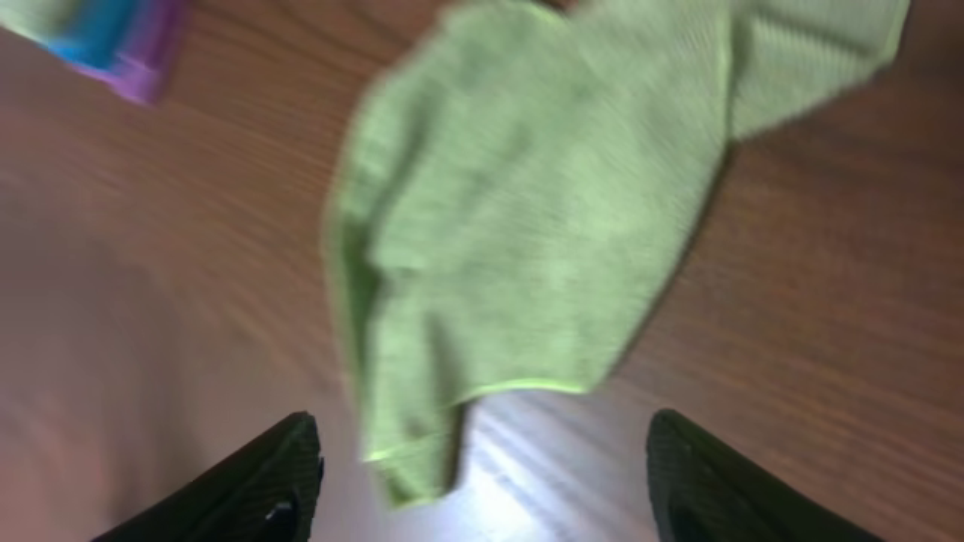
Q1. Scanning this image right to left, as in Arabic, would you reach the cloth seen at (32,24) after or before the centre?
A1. after

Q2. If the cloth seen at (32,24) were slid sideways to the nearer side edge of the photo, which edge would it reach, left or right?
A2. left

